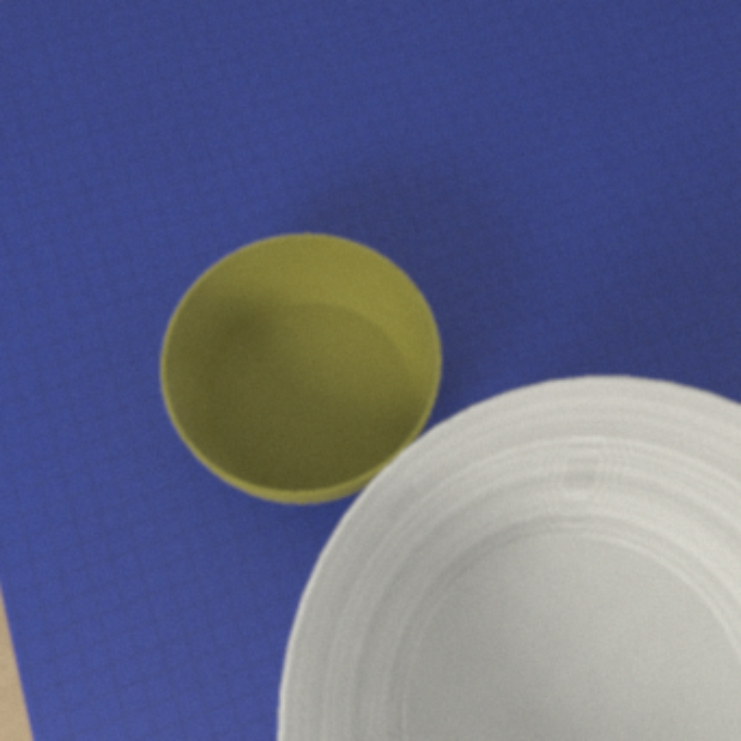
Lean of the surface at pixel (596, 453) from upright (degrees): 25
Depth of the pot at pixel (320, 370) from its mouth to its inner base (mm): 54
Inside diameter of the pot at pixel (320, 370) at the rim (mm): 123
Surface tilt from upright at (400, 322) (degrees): 16
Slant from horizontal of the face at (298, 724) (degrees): 78
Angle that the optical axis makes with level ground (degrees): 71
